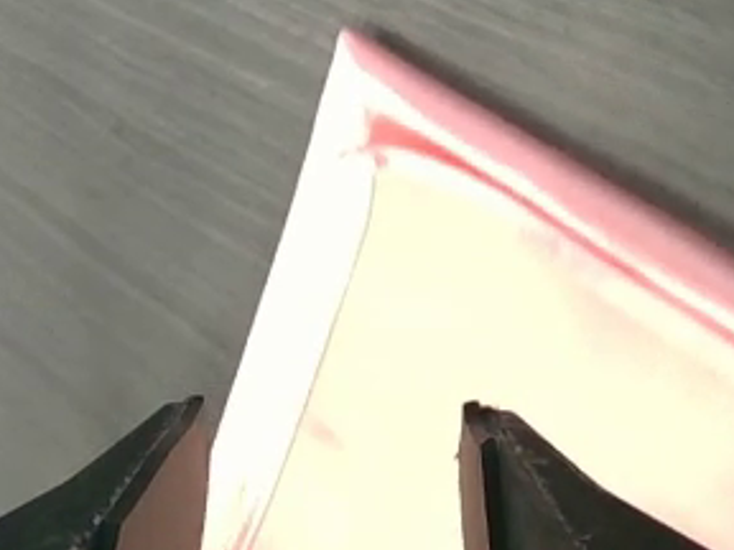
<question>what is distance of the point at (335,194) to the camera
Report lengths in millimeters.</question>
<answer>Roughly 265 mm.</answer>
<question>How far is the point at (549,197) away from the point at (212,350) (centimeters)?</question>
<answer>The distance is about 13.2 cm.</answer>
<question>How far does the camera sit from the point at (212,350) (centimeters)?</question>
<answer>The camera is 31.4 cm from the point at (212,350).</answer>
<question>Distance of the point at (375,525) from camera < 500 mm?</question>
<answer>Yes</answer>
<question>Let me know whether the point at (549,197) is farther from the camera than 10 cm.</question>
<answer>Yes</answer>
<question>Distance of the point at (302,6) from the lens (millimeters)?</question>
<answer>259 mm from the camera.</answer>
